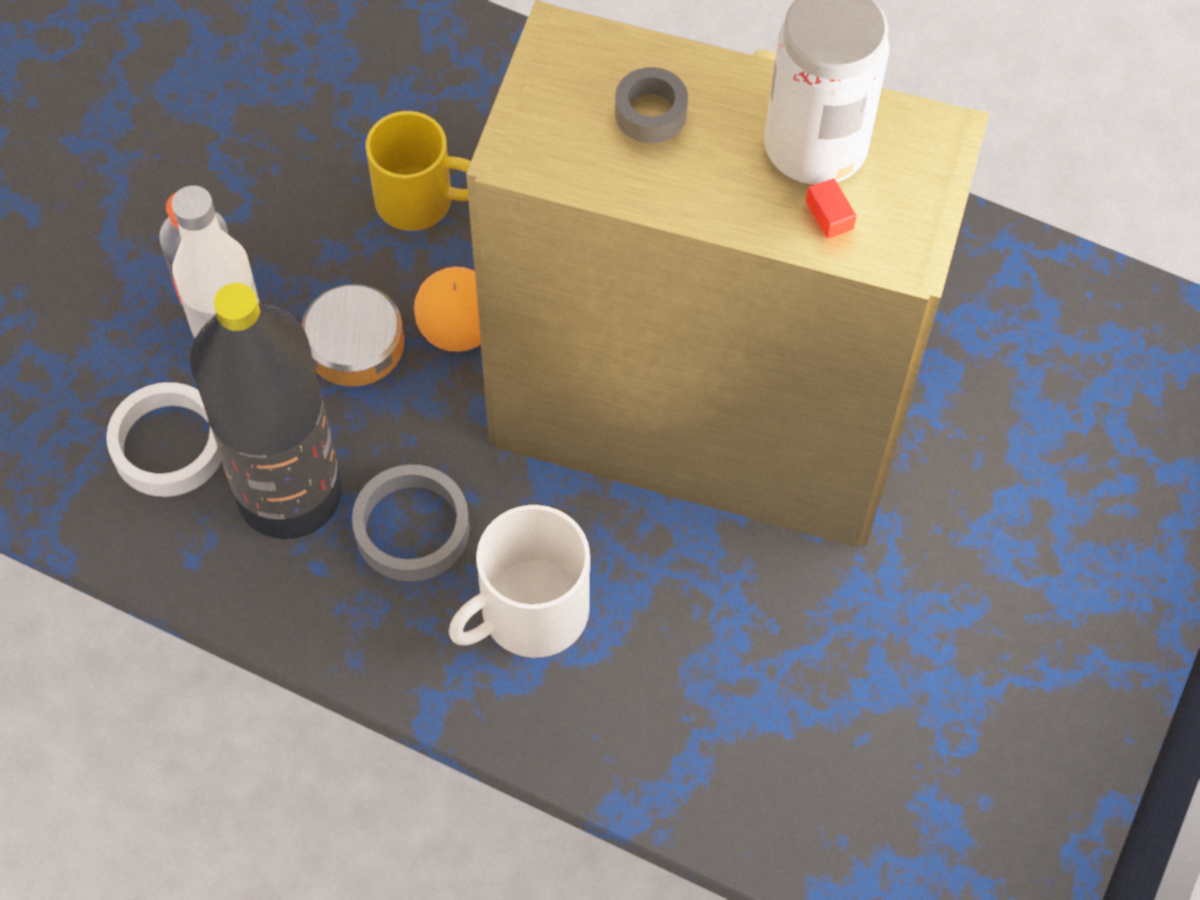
(1) The block located at (x=831, y=208): less than 3 m from camera?
Solution: yes
(2) What distance separates the jar located at (x=825, y=88) from the camera?
Solution: about 1.3 m
(3) How far back from the lens is the mug located at (x=408, y=155)?
Solution: about 1.9 m
(4) Next, the distance between pixel (x=374, y=568) and the block located at (x=831, y=208).
Solution: about 0.5 m
(5) 6 m: is pixel (x=11, y=632) farther than that from the camera?
Solution: no
(6) Okay, pixel (x=770, y=33) versus pixel (x=749, y=482): which one's closer to the camera?
Solution: pixel (x=749, y=482)
